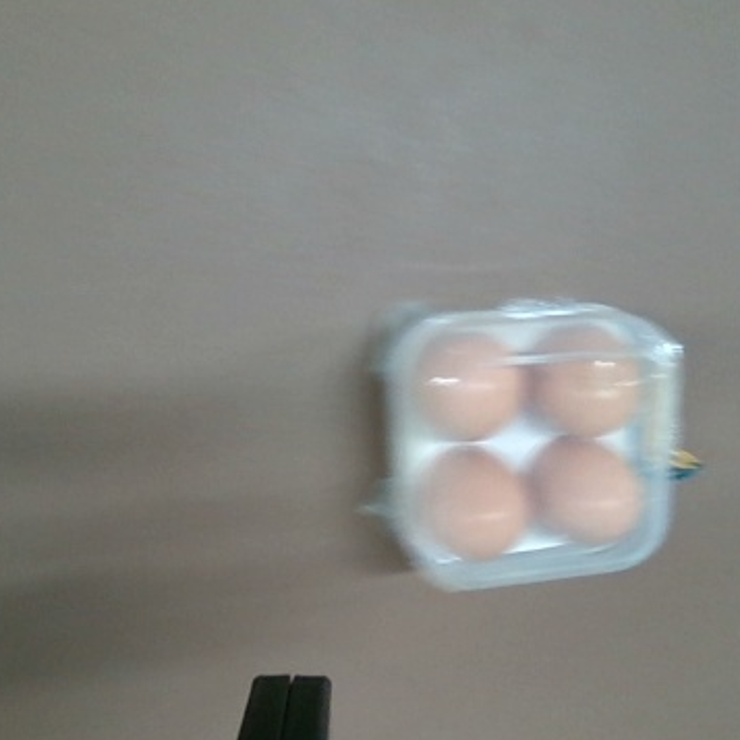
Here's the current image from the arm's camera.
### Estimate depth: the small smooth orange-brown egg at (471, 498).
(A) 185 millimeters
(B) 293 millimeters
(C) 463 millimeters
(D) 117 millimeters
B

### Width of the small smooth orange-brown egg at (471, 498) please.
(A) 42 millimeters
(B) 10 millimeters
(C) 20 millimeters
A

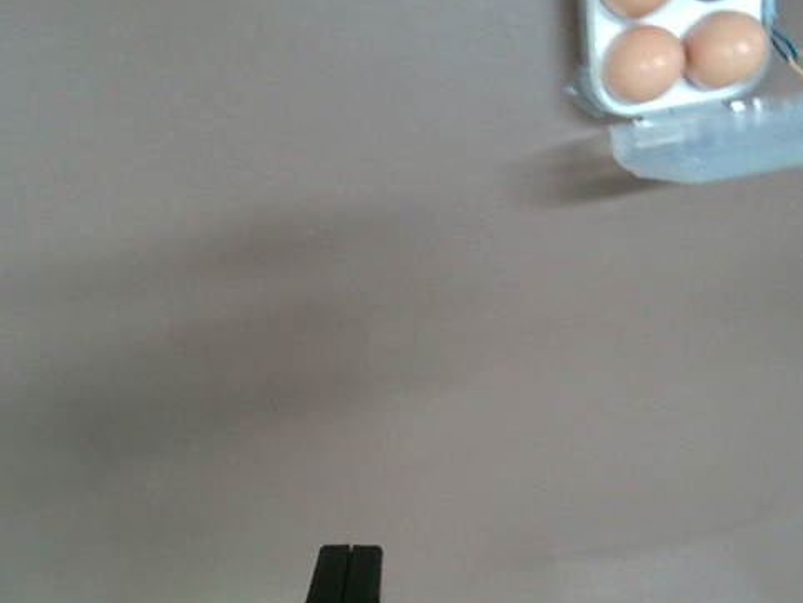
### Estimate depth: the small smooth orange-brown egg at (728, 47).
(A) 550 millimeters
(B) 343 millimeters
B

